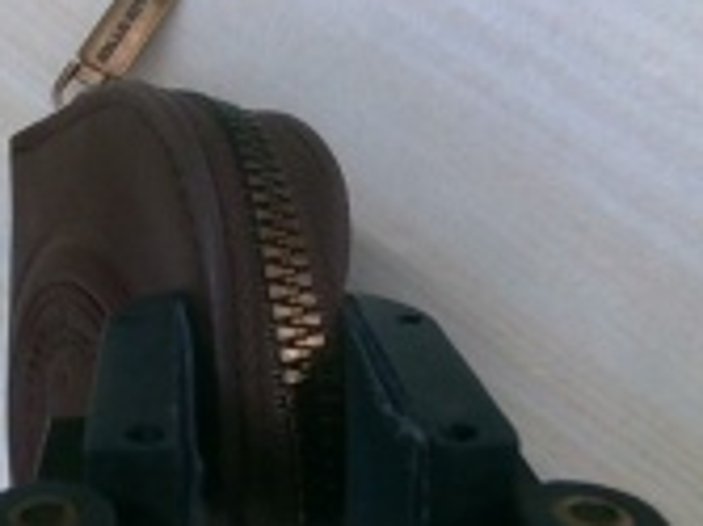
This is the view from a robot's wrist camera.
Compared to the brown zip pouch at (242, 443), how much farther from the lens is the surface at (460, 195) in centimetres?
=> 7.8 cm
Which is at a greater distance from the camera, the zipper at (296, 288) or the surface at (612, 406)?
=> The surface at (612, 406)
What's the depth of the surface at (688, 31) in this frame in centimetres?
=> 16.7 cm
